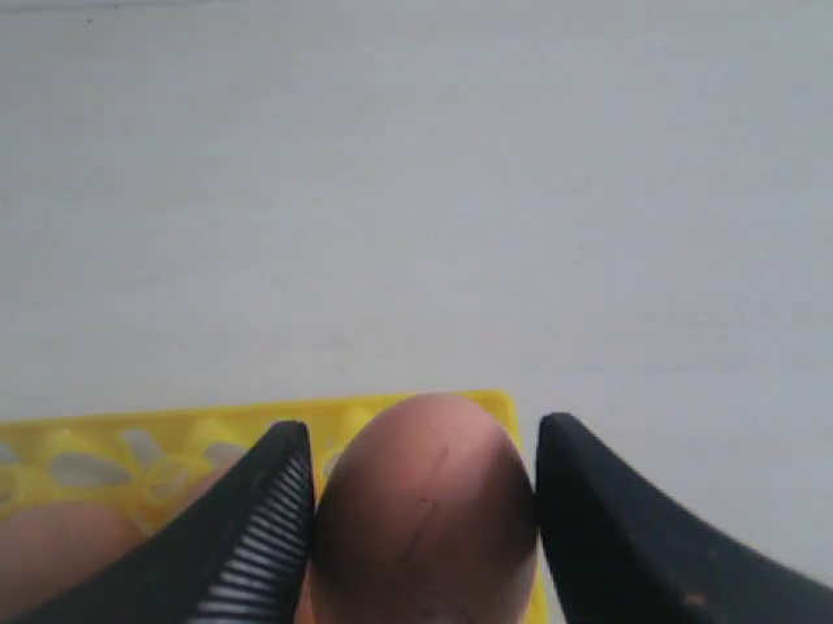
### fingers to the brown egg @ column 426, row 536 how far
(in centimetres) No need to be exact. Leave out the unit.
2

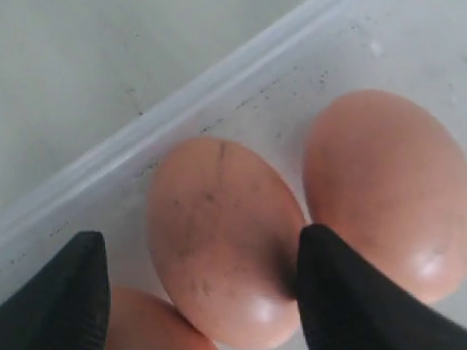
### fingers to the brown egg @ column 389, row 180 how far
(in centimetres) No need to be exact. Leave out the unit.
5

